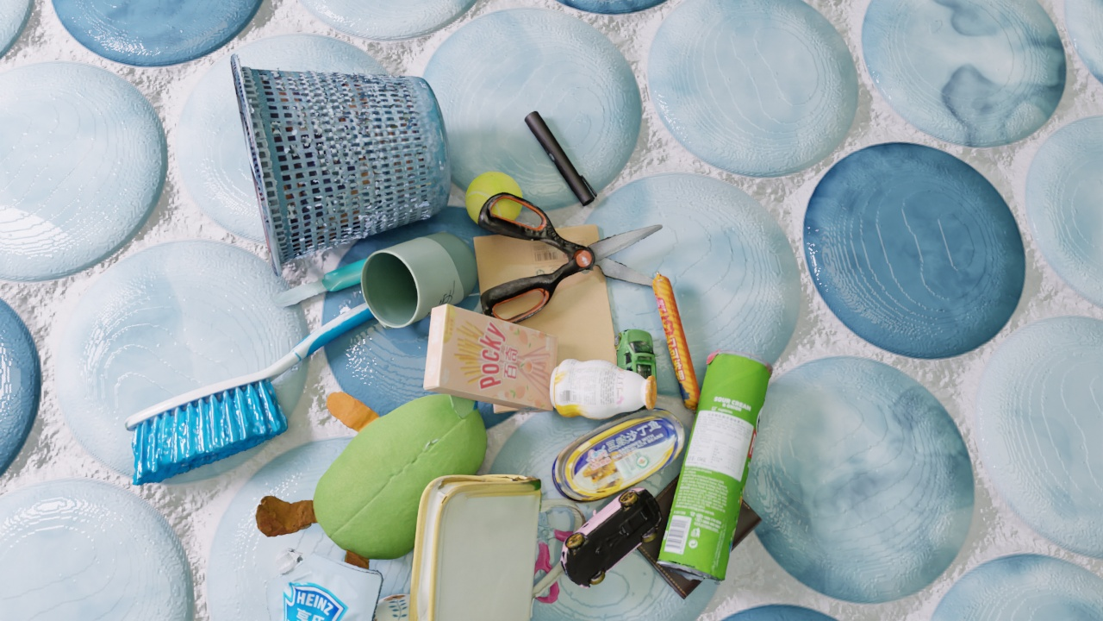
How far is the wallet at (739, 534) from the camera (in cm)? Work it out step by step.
Edges: (743, 500), (664, 580)
Actual size: about 12.0 cm
Apparent size = sqrt((743 - 664)^2 + (580 - 500)^2) = 112 px
Focal length: about 790 px
Distance from the camera = focal length * actual size / apparent size = 790 * 12.0 / 112 = 84.6 cm
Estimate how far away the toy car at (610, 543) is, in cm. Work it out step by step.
Edges: (566, 575), (654, 497)
Actual size: about 12.1 cm
Apparent size = sqrt((654 - 566)^2 + (575 - 497)^2) = 118 px
Distance from the camera = focal length * actual size / apparent size = 790 * 12.1 / 118 = 81.0 cm
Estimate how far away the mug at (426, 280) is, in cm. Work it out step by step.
Edges: (364, 298), (475, 259)
Actual size: about 12.7 cm
Apparent size = sqrt((475 - 364)^2 + (298 - 259)^2) = 118 px
Distance from the camera = focal length * actual size / apparent size = 790 * 12.7 / 118 = 85.0 cm
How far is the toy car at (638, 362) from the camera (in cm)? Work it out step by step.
Edges: (643, 329), (646, 409)
Actual size: about 8.8 cm
Apparent size = sqrt((646 - 643)^2 + (409 - 329)^2) = 80 px
Distance from the camera = focal length * actual size / apparent size = 790 * 8.8 / 80 = 86.9 cm
